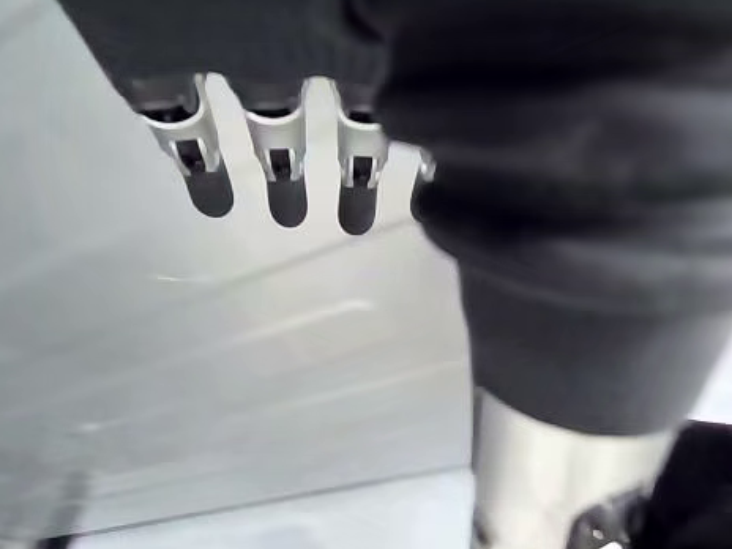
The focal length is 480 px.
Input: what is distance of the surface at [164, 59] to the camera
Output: about 7.1 cm
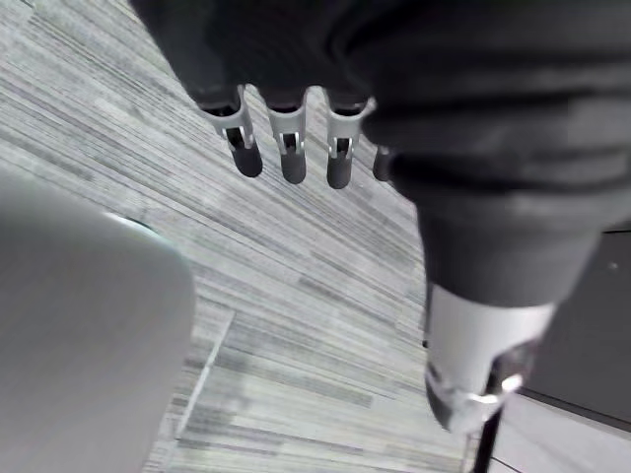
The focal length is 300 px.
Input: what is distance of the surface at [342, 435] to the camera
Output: about 69.9 cm
